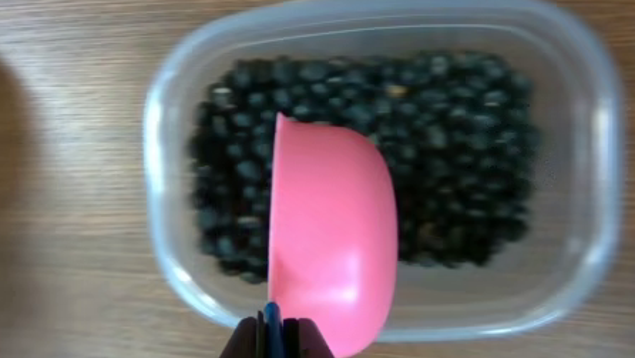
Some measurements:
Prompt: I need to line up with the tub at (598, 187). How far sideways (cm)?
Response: right 10.5 cm

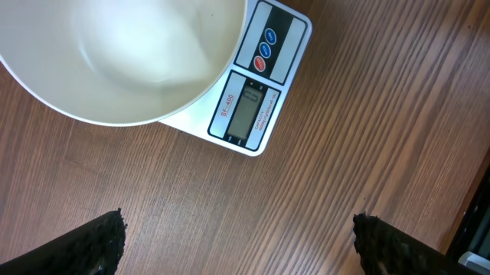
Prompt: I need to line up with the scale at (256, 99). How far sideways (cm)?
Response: right 1.1 cm

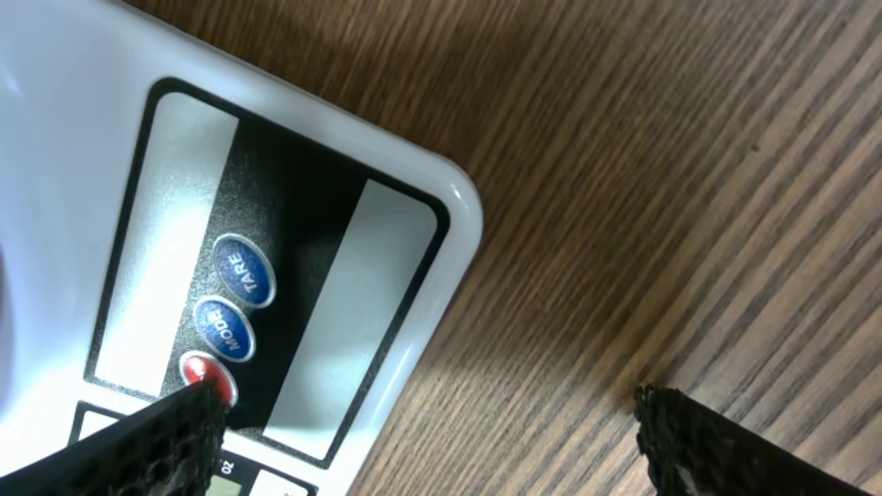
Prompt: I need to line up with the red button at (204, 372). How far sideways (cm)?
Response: left 4.9 cm

